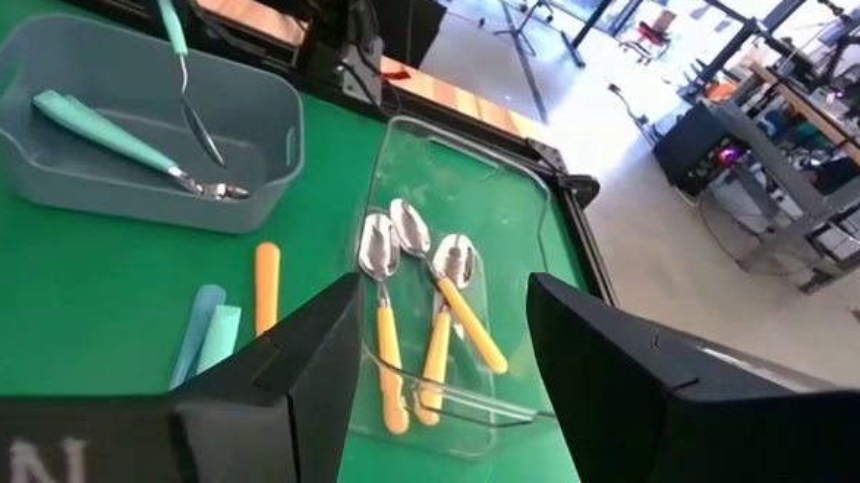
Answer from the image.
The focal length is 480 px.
Teleop check — nudging the hand 200 mm forward, would it still be short of the teal handle at [71, 114]?
yes
Relative to where the hand is now, is the teal handle at [71, 114] left or right? Use a full sentence.
Aligning the TCP with the teal handle at [71, 114] requires a shift to the left.
